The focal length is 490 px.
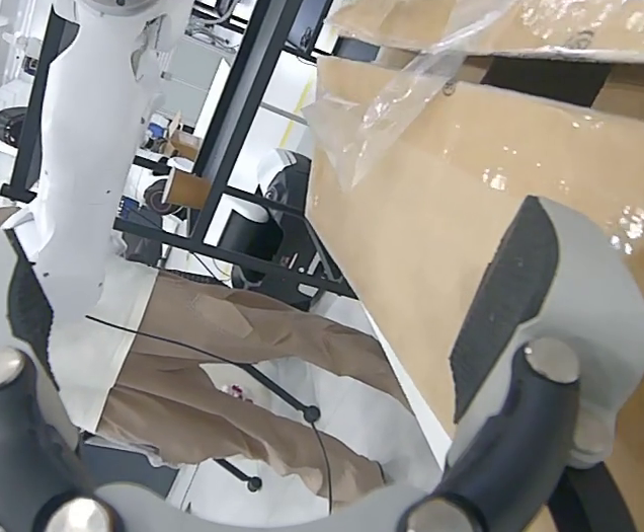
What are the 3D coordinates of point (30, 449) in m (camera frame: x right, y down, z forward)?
(-0.040, 0.025, 0.067)

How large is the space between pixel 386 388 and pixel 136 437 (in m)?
0.477

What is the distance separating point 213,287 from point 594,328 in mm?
867

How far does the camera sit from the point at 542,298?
0.277 ft

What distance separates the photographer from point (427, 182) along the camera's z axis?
205 mm

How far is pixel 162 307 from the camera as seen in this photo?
33.41 inches

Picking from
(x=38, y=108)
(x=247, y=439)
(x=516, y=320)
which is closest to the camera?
(x=516, y=320)

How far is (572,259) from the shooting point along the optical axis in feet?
0.282

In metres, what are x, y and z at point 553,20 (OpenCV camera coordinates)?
(0.076, -0.077, 0.153)

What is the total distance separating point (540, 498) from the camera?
0.072m

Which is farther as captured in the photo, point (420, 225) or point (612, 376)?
point (420, 225)

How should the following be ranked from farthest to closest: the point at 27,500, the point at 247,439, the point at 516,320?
the point at 247,439
the point at 516,320
the point at 27,500

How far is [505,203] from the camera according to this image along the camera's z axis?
158 millimetres

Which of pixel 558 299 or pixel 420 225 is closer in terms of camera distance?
pixel 558 299

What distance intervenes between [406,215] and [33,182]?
80.6 cm

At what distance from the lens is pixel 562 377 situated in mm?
78

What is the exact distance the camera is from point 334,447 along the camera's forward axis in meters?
1.098

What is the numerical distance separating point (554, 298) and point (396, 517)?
0.135 feet

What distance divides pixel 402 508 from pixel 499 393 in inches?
0.88

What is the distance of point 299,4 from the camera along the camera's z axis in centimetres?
73.4

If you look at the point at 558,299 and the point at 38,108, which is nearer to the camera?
the point at 558,299

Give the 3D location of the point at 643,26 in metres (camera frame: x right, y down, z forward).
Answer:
(0.085, -0.061, 0.125)
